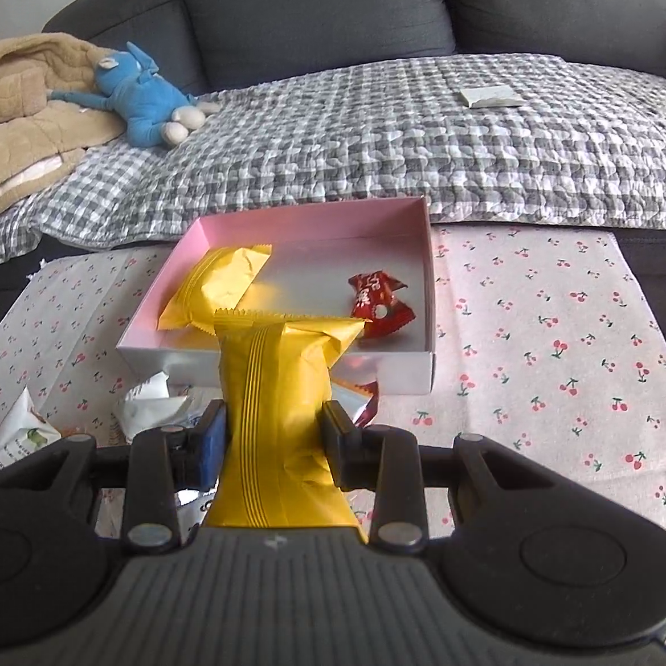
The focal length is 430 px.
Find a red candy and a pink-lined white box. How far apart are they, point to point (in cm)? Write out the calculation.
Red candy: at (378, 305), depth: about 32.3 cm
Pink-lined white box: at (307, 294), depth: about 39.9 cm
Difference in the image plane: about 5.1 cm
Depth difference = 39.9 - 32.3 = 7.6 cm
Total distance = sqrt(difference in the image plane^2 + depth difference^2) = sqrt(5.1^2 + 7.6^2) = 9.2 cm
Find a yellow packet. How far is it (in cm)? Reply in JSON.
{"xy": [215, 285], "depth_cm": 37.6}
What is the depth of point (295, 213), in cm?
43.7
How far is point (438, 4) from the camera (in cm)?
67.3
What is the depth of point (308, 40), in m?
0.75
